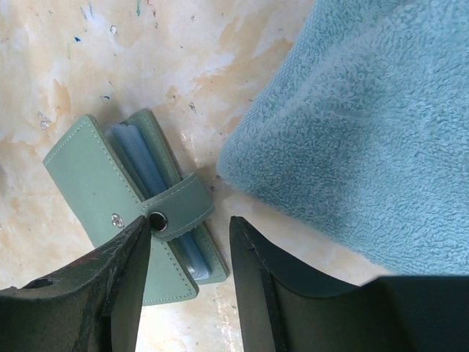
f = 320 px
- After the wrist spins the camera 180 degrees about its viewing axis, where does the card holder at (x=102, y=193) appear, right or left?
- right
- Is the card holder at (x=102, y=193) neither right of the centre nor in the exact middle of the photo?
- yes
